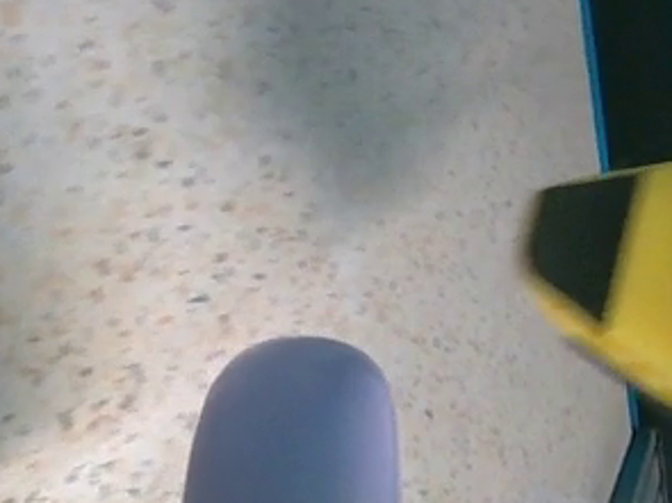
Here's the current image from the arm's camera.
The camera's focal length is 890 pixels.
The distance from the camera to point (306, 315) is 8 inches.
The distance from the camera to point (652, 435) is 24 inches.
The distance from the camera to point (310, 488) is 3 inches.
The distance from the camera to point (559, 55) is 18 inches.
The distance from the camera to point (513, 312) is 14 inches.
